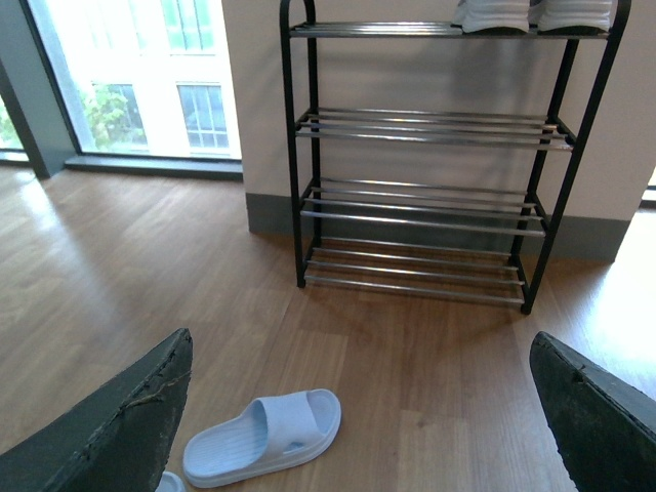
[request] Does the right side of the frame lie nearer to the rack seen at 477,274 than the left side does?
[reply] yes
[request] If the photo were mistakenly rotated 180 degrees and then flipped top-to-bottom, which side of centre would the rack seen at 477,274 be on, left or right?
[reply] left
